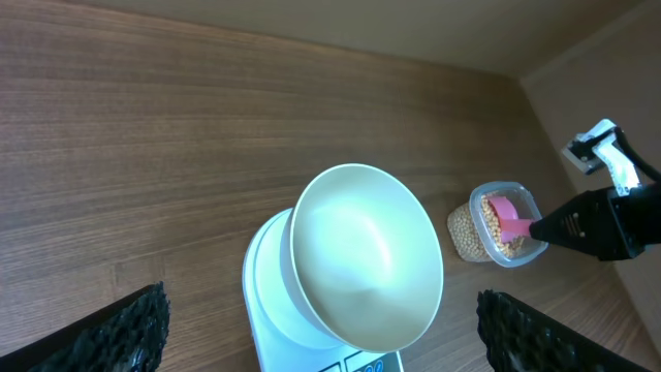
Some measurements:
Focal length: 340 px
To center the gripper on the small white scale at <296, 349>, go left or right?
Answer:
Left
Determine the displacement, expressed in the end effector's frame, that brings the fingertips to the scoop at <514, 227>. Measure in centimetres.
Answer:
24.3 centimetres to the right, 17.0 centimetres down, 30.1 centimetres forward
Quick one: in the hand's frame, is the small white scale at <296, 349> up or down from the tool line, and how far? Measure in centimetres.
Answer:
19.8 centimetres down
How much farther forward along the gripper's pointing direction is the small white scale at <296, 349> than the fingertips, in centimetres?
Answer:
14.0 centimetres
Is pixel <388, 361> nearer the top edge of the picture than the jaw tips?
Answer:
No
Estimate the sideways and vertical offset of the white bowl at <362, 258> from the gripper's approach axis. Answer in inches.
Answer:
1.3 inches to the right, 6.1 inches down
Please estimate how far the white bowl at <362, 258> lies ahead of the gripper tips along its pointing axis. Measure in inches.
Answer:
8.6 inches
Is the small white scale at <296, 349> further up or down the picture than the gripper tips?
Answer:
Down
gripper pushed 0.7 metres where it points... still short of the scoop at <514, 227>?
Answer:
No
